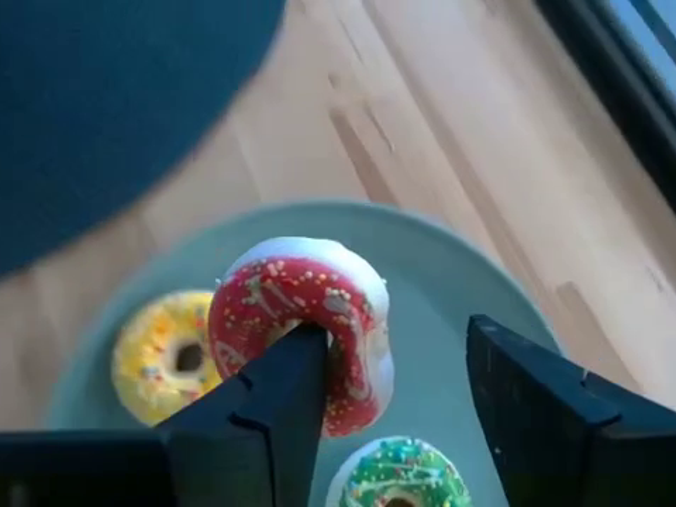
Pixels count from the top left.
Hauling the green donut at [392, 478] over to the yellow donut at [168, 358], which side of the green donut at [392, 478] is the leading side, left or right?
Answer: left
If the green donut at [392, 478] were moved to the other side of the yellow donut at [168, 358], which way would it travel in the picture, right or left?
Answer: left
